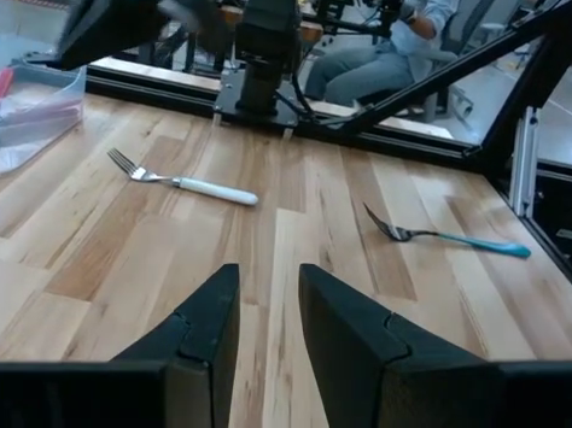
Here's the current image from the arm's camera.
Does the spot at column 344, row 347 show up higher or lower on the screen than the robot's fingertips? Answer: lower
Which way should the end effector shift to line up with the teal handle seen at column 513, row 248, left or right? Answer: right
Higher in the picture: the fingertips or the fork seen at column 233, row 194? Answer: the fork seen at column 233, row 194
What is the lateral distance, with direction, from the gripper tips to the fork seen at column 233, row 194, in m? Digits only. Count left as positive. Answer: +0.016
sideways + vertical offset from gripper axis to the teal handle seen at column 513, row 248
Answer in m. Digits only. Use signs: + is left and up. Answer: (-0.296, -0.129)
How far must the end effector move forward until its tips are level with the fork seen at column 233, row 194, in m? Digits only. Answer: 0.305
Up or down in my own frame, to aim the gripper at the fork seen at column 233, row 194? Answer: down
